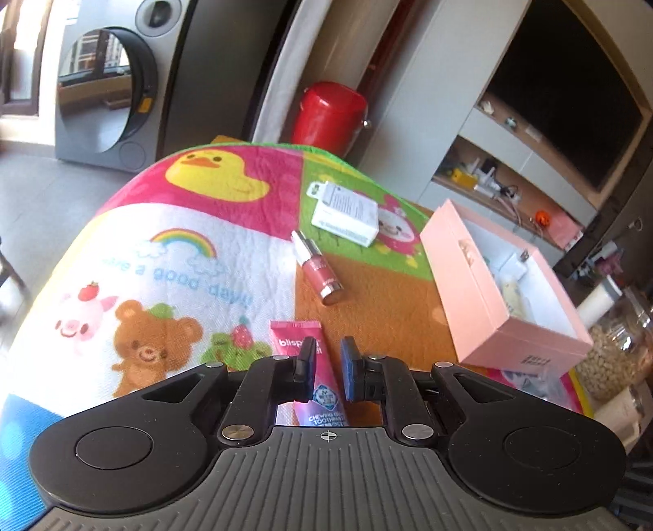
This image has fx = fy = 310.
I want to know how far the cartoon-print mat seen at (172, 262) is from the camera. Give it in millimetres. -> It's 203 millimetres away.
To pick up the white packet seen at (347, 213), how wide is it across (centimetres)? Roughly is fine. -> It measures about 7 centimetres.
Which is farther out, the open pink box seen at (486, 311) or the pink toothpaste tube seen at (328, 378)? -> The open pink box, it's more distant.
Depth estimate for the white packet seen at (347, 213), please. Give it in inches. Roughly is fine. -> 12 inches from the camera.
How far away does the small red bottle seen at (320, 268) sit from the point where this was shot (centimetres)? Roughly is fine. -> Approximately 24 centimetres.
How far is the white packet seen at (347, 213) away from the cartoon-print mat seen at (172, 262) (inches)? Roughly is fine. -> Roughly 7 inches in a straight line.
